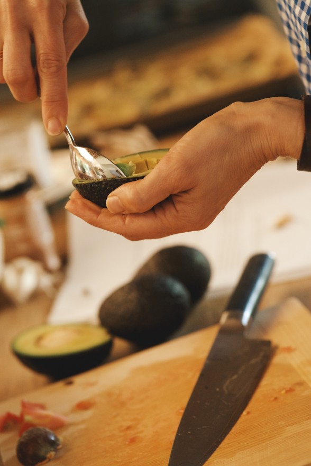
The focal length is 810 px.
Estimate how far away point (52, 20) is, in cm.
68.2
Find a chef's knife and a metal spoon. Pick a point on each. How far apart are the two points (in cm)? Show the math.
Chef's knife: at (225, 372), depth ≈ 68.9 cm
Metal spoon: at (90, 162), depth ≈ 66.2 cm
Gap across the image ≈ 20.9 cm
Depth gap = 68.9 - 66.2 = 2.7 cm
Straight-line distance = √(gap across the image² + depth gap²) = √(20.9² + 2.7²) = 21.1 cm
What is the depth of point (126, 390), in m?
0.73
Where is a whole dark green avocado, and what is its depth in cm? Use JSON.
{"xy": [146, 309], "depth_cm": 76.7}
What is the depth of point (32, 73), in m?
0.68
